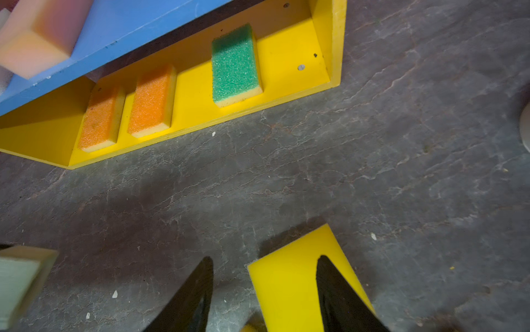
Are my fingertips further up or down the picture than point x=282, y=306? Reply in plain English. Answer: In the picture, the fingertips appear further up.
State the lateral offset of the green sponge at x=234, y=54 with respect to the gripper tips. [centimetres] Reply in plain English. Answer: The lateral move that lines the hand up with the green sponge at x=234, y=54 is 4 cm to the left.
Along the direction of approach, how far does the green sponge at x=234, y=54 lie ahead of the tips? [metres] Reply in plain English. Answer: Depth-wise, along the approach, the green sponge at x=234, y=54 lies in front of the fingers by 0.25 m.
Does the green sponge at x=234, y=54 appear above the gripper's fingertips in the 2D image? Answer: Yes.
